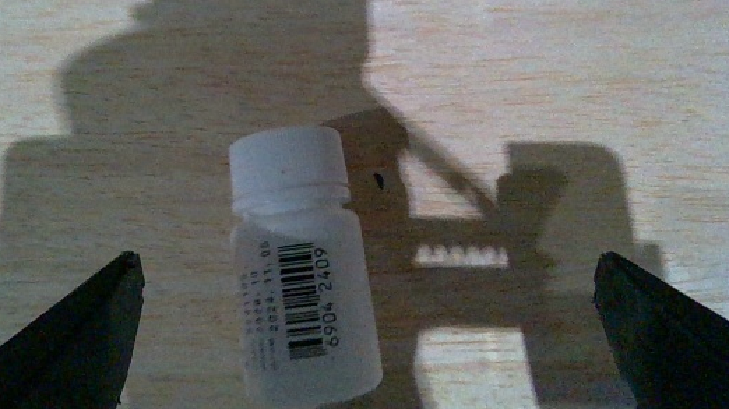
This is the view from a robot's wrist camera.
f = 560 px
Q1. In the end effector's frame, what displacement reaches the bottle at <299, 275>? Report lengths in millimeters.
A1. left 12mm, down 7mm, forward 7mm

